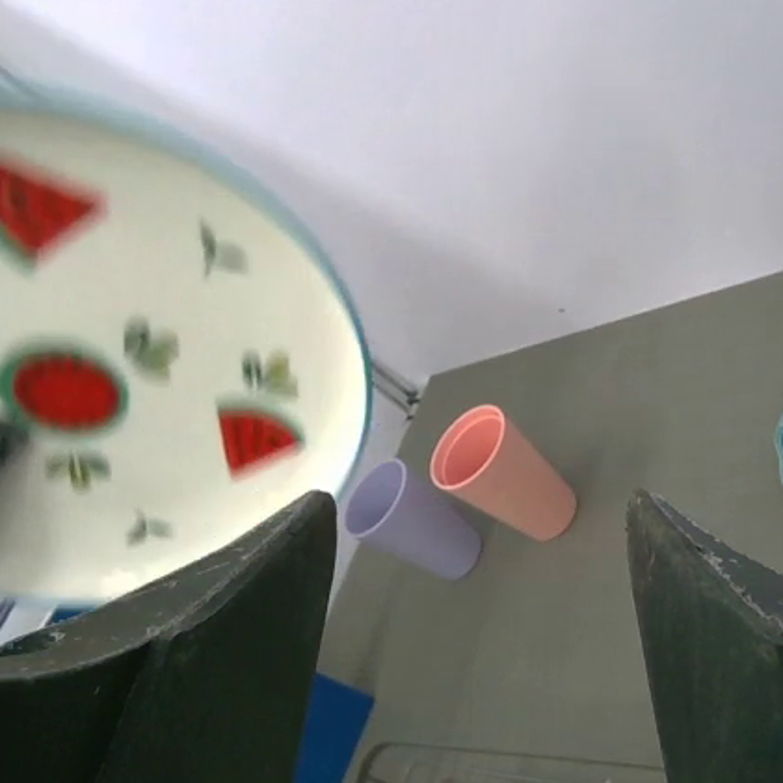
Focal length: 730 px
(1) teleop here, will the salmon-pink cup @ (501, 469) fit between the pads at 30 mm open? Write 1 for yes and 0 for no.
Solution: 0
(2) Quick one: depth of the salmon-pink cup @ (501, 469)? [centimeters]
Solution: Roughly 62.6 cm
